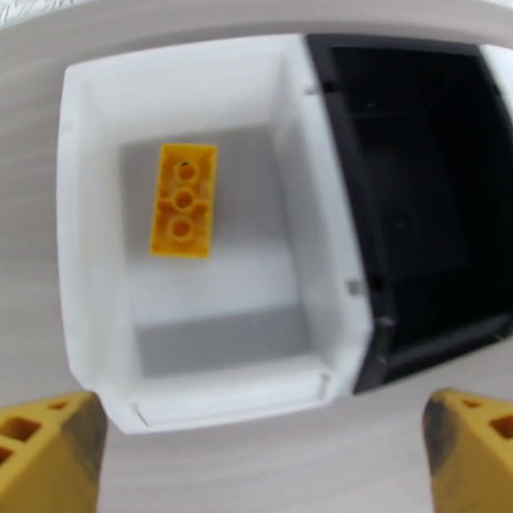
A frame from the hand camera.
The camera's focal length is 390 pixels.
In the direction the gripper is pointing, how far off is the black bin at pixel (456, 254) in cm? Digits only.

14.3

The black bin at pixel (456, 254) — left of the gripper or not? Answer yes or no.

No.

How far does the hand need to go straight ahead to be even with the smooth-walled white bin at pixel (257, 329) in cm? Digits only.

10.9

